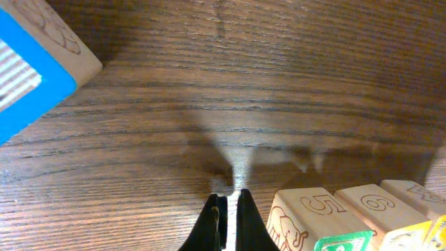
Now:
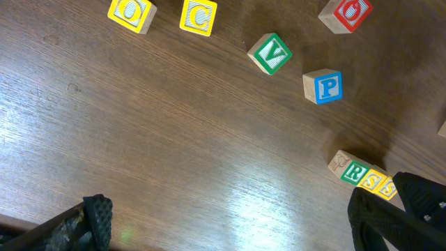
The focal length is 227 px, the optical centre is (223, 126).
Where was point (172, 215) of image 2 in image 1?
out of view
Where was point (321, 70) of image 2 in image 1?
out of view
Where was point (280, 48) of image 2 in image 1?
out of view
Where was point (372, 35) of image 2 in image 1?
out of view
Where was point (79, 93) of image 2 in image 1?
out of view
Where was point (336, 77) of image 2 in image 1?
out of view
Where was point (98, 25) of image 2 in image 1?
out of view
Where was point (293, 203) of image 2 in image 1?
out of view
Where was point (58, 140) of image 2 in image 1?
out of view
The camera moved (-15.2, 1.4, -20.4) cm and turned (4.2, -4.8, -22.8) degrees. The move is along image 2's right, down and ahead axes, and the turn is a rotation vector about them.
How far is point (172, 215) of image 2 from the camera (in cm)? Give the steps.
Match in image 1: out of view, so can't triangulate
Depth ≈ 32.3 cm
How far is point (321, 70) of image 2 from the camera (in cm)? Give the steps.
Match in image 1: out of view, so can't triangulate
Depth ≈ 25.9 cm
